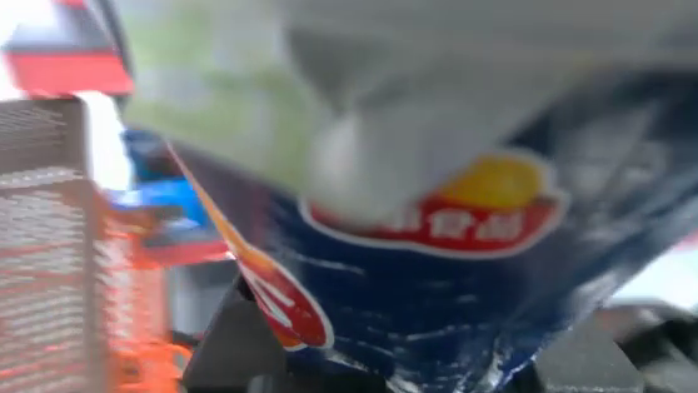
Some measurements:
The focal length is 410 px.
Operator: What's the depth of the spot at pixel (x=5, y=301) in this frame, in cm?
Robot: The spot at pixel (x=5, y=301) sits about 38.4 cm away.
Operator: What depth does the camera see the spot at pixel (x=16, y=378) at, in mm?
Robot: Its depth is about 355 mm.
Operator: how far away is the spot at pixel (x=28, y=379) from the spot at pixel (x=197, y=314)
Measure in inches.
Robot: It's about 28.4 in.
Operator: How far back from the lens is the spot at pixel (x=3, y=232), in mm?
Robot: That's 421 mm.
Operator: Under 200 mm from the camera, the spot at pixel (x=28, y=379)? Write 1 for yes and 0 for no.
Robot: 0
